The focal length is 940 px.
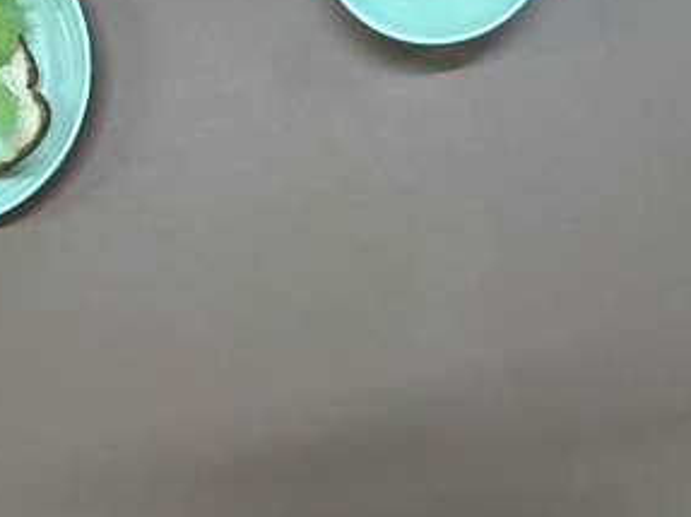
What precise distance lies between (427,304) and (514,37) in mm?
173

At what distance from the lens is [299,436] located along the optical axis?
0.590m

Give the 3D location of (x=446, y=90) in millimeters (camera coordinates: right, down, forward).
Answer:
(62, -104, 582)

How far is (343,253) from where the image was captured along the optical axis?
1.921 ft

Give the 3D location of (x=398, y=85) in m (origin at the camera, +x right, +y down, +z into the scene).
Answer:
(0.032, -0.107, 0.582)

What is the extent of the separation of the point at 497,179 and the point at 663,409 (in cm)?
17.8

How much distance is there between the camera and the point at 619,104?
1.903ft

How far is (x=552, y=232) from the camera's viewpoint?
0.583 m

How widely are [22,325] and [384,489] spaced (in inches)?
9.96

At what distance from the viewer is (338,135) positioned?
584 mm

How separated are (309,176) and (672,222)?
227 millimetres

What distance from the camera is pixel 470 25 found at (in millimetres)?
549

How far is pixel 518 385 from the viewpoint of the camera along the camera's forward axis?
0.587 m

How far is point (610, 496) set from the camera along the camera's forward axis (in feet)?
1.928

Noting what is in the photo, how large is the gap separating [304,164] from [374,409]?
160 millimetres

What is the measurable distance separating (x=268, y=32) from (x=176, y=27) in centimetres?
5.7

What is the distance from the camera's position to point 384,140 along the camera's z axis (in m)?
0.583

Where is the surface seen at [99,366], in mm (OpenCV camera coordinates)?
(-157, 69, 590)
